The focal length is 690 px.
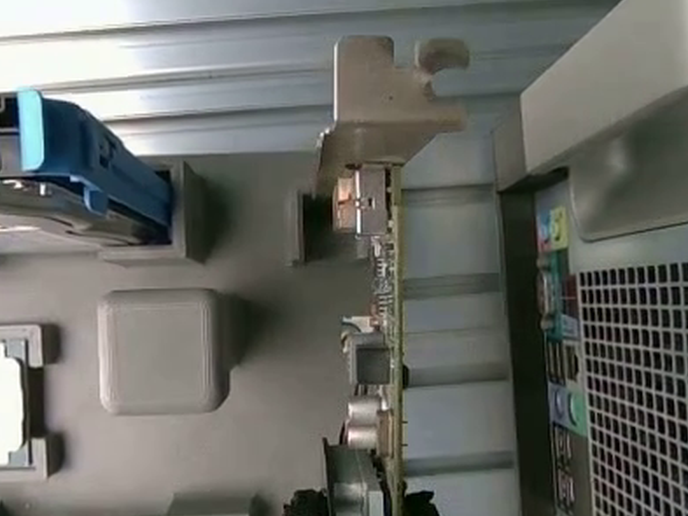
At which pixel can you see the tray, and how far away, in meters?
[254,459], 0.293 meters

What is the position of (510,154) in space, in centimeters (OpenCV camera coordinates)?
(6.4, -3.9, 27.1)

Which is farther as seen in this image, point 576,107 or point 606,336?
point 606,336

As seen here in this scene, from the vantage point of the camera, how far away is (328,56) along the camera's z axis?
1.016 ft

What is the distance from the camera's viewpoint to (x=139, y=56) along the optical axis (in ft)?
1.005

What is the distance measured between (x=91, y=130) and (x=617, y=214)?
0.158 metres

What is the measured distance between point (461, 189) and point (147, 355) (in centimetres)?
18.9

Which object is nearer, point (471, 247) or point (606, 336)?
point (606, 336)

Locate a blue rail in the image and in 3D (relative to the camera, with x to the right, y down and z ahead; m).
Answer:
[79, 170], at (-0.058, -0.019, 0.151)

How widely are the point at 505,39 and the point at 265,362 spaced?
0.177m

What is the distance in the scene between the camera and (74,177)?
0.151 meters

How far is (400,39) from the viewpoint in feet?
1.021

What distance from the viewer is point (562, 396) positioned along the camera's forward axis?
0.271 meters

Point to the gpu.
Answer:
(380, 319)

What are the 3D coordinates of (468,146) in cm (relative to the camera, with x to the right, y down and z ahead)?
(5.4, -4.9, 31.0)

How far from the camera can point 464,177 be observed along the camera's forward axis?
308mm

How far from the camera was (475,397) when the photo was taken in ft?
0.994

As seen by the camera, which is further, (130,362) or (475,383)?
(475,383)

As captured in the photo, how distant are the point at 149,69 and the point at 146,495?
187mm

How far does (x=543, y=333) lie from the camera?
287mm
